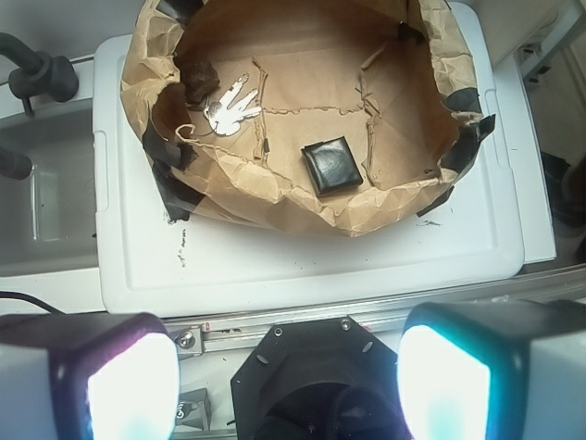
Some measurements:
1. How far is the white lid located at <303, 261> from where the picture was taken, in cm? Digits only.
29.0
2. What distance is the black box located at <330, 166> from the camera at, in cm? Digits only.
27.8
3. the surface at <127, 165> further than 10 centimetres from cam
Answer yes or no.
Yes.
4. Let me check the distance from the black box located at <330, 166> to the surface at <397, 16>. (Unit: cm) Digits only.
13.7
